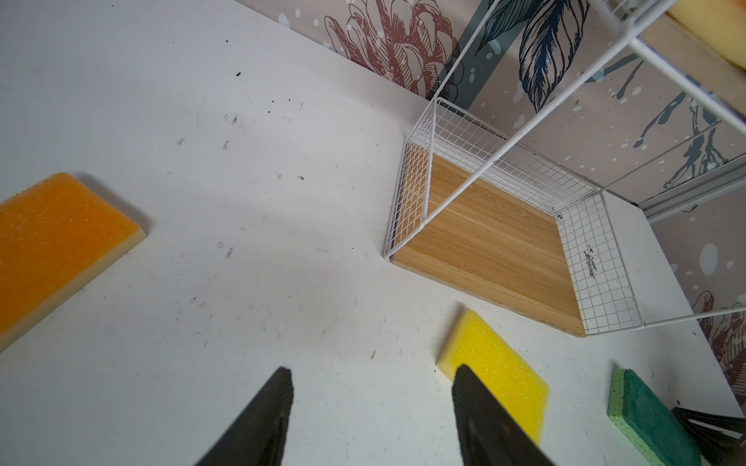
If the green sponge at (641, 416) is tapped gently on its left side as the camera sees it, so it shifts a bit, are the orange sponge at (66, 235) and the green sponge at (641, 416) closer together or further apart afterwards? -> further apart
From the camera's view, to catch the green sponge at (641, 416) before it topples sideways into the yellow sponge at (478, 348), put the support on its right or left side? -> left
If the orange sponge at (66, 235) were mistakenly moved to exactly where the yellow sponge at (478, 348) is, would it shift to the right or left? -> right
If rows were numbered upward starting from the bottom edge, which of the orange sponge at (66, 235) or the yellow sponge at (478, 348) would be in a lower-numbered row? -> the yellow sponge
